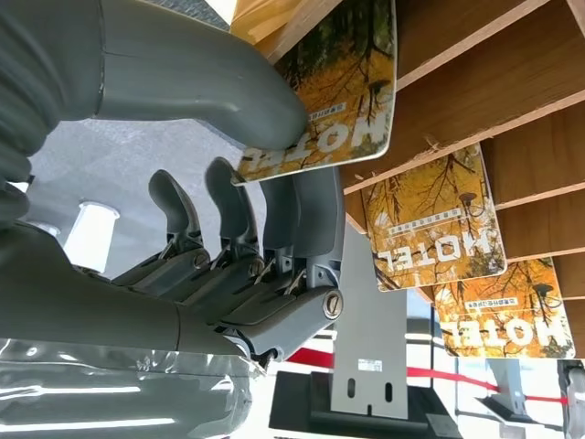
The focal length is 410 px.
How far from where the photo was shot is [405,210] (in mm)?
149

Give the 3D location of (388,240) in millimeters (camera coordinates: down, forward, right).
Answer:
(8, 154, 37)

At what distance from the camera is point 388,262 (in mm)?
155

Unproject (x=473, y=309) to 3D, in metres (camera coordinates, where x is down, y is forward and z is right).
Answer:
(0.038, 0.169, 0.076)

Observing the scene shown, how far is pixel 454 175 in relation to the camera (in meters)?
0.13

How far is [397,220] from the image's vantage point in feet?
0.50

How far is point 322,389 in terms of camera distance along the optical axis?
97.7 cm

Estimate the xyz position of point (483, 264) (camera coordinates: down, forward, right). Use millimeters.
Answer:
(14, 127, 61)

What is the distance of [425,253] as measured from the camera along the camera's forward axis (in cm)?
14.2

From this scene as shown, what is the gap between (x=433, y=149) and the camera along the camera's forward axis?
4.77 inches

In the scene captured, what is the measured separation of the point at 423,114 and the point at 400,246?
4.8 centimetres

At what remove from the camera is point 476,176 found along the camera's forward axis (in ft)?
0.42

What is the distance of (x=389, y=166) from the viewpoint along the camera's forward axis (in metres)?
0.14
